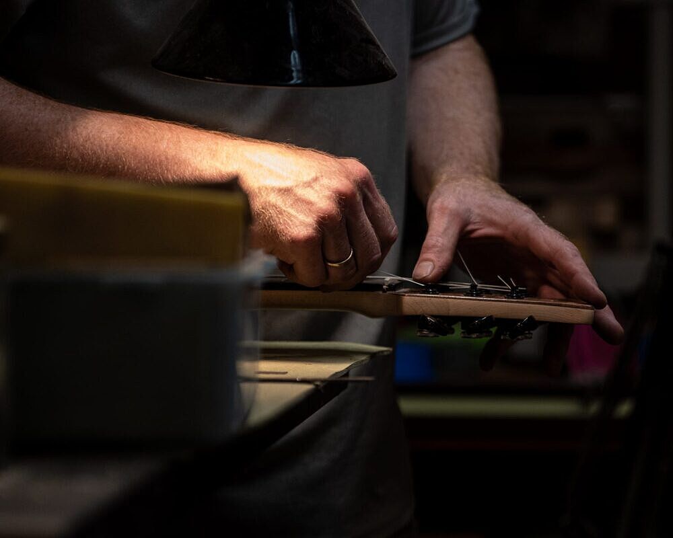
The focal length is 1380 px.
<question>What is the depth value of the maple guitar neck?
Options: 71 centimeters | 115 centimeters</question>
<answer>115 centimeters</answer>
<question>Distance from the maple guitar neck near <422, 302> to the tuning peg near <433, 327>?
Options: 3 centimeters | 4 centimeters</question>
<answer>3 centimeters</answer>
